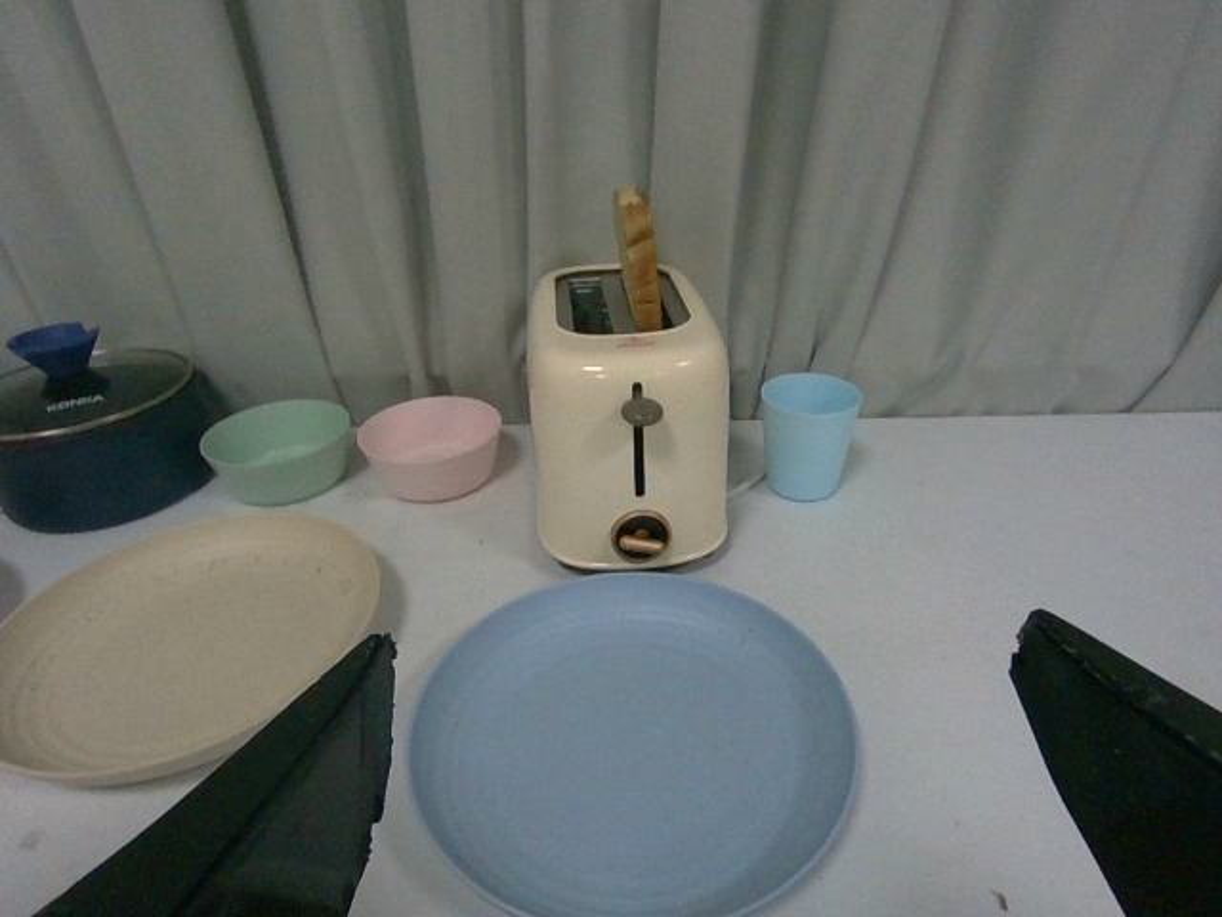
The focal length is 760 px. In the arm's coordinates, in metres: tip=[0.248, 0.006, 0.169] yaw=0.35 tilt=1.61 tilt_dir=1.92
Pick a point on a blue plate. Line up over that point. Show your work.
Blue plate: pixel (631, 747)
Spot straight below the gripper: below the image
Error right in the image ≈ -0.005 m
Error up in the image ≈ 0.201 m
Image right, in the arm's axes = (cos(yaw), sin(yaw)) = (cos(0.35), sin(0.35)) = (0.939, 0.343)
Image up, in the arm's axes = (-sin(yaw), cos(yaw)) = (-0.343, 0.939)
Move = error right × image right + error up × image up = -0.005 × (0.939, 0.343) + 0.201 × (-0.343, 0.939) = (-0.074, 0.187) m
Target = tip + move = (0.248, 0.006) + (-0.074, 0.187) = (0.174, 0.193) m
Distance to move = √((-0.074)² + 0.187²) = 0.201 m
Already lined up (within 0.02 m)? 0.201 ≥ 0.02, so no
